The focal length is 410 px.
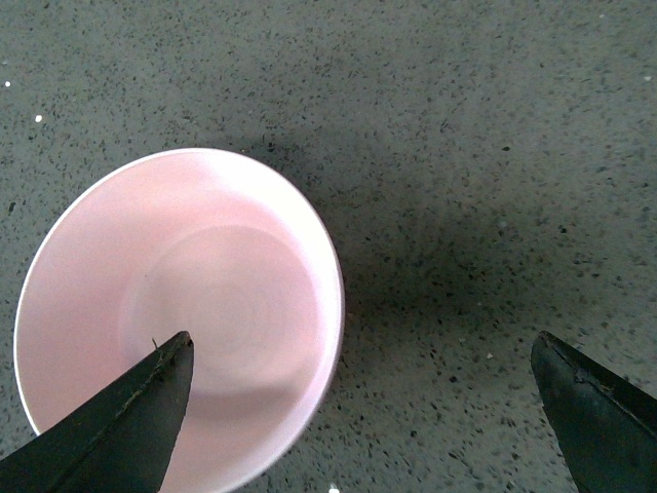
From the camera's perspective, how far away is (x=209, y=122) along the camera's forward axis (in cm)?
21.0

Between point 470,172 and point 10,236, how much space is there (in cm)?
23.0

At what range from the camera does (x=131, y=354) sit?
0.576 ft

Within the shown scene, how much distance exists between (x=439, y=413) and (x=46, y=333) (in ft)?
0.50

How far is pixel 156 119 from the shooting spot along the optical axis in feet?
0.71

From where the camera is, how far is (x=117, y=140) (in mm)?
216

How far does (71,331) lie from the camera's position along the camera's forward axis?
0.524ft

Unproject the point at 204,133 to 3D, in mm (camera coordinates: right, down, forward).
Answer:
(-63, -61, 209)

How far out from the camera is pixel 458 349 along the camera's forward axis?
16.3 cm

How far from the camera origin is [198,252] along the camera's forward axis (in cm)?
18.8

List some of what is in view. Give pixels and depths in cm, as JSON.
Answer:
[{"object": "bowl", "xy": [206, 289], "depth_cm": 18.4}]

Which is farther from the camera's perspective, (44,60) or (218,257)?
(44,60)

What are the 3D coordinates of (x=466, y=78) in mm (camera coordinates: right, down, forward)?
(66, -83, 195)

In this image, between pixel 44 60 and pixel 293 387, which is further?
pixel 44 60

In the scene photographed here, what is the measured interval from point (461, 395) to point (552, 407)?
69mm

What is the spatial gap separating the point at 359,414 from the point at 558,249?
0.11 metres

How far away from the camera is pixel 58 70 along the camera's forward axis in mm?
237

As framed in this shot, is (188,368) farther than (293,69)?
No
